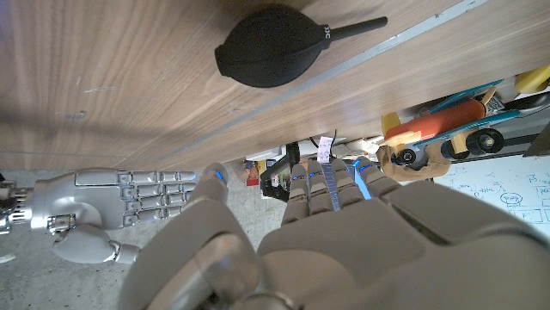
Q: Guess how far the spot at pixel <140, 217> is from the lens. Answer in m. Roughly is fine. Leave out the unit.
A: 0.31
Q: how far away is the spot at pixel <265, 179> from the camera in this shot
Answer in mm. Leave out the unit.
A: 832
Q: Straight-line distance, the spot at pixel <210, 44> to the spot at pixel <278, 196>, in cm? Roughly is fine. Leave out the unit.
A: 71
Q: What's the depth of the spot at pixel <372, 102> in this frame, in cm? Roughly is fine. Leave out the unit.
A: 37
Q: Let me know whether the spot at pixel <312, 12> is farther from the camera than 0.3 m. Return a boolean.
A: False
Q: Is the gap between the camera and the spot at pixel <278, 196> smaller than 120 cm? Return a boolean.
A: True
